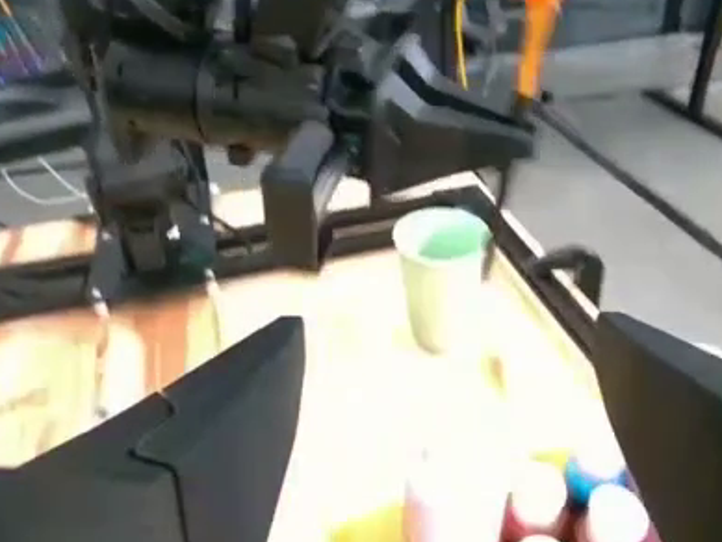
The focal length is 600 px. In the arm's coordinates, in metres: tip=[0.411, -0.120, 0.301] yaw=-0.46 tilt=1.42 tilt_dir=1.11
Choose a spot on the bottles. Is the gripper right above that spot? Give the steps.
Bottles: at (542, 520)
Going straight down, the gripper lands: below the image
Offset right in the image ≈ 0.054 m
Offset up in the image ≈ 0.108 m
Image right, in the arm's axes = (cos(yaw), sin(yaw)) = (cos(-0.46), sin(-0.46)) = (0.896, -0.444)
Image up, in the arm's axes = (-sin(yaw), cos(yaw)) = (0.444, 0.896)
Move = offset right * image right + offset up * image up = 0.054 * (0.896, -0.444) + 0.108 * (0.444, 0.896) = (0.096, 0.073) m
Target = tip + move = (0.411, -0.120) + (0.096, 0.073) = (0.507, -0.047) m
Length of the move = sqrt(0.096^2 + 0.073^2) = 0.121 m
Lined up (within 0.02 m)? 0.121 >= 0.02, so no
